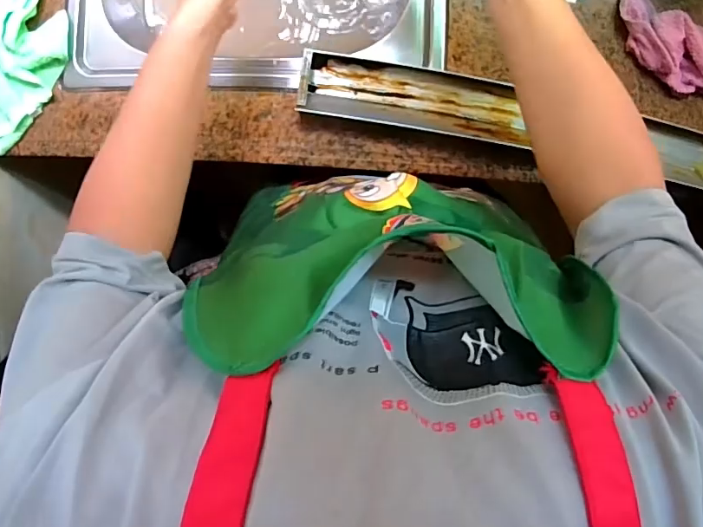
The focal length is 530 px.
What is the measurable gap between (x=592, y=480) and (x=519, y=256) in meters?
0.151

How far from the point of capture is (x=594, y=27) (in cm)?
52.2

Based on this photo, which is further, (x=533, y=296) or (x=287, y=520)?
(x=533, y=296)

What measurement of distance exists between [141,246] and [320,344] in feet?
0.604

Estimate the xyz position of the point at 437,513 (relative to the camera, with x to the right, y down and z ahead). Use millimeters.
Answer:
(31, 85, 165)

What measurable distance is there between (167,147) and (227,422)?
22.9 centimetres

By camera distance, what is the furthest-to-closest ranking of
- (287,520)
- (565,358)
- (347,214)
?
(347,214) → (565,358) → (287,520)

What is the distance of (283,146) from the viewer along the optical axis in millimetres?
565

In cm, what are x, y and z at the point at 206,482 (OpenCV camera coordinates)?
(-5.2, 8.3, 18.1)

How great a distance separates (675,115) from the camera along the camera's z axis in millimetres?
542

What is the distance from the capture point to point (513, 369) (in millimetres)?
233

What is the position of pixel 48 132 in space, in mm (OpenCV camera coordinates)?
(-368, -157, 559)

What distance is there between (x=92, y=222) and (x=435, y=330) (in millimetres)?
251

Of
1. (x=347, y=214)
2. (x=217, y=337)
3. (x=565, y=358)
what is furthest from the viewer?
(x=347, y=214)

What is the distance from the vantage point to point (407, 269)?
0.332 meters

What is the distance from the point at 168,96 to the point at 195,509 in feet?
0.942

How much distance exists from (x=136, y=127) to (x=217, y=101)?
0.220 meters

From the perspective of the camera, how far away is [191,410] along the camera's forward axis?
0.732 feet

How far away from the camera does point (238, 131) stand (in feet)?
1.849

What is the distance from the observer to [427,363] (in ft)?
0.837

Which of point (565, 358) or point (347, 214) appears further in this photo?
point (347, 214)

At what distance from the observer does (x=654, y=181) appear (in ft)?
1.078

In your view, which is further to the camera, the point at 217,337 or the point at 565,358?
the point at 217,337
